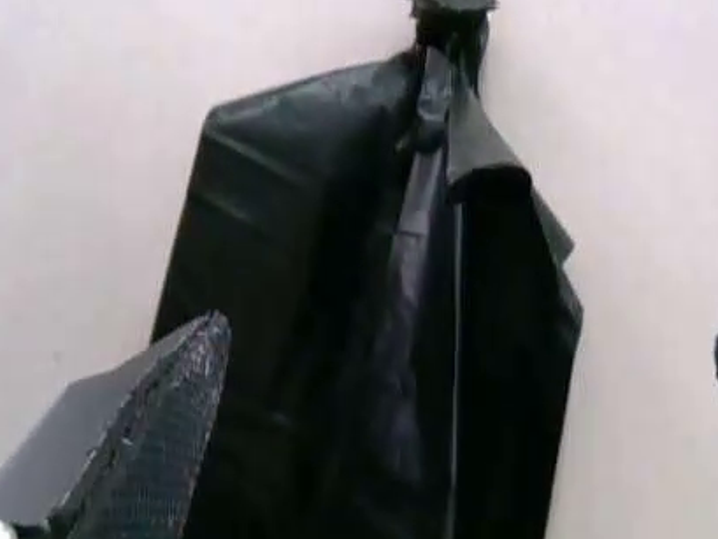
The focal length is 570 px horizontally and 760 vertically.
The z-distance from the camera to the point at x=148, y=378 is 0.090 metres.
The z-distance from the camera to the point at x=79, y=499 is 0.071 metres.
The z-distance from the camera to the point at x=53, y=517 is 0.067 metres.
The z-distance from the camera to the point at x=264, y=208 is 0.407 metres.
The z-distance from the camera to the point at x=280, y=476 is 0.417 metres.
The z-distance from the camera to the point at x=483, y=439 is 0.372 metres.
